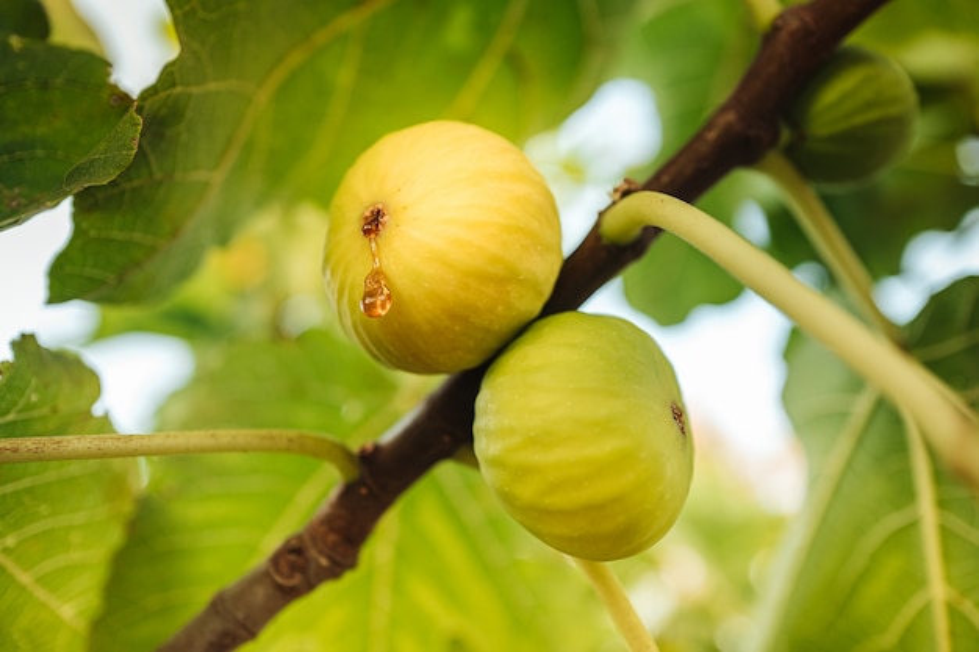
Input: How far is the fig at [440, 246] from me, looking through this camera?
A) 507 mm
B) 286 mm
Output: B
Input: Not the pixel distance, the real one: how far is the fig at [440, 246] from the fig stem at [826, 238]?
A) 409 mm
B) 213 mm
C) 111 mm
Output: C
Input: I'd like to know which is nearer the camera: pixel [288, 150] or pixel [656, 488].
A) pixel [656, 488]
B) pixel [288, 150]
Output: A
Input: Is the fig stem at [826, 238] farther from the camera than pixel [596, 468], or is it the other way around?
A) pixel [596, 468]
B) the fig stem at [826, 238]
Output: B
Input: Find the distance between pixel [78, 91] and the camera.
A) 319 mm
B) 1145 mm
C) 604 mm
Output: A
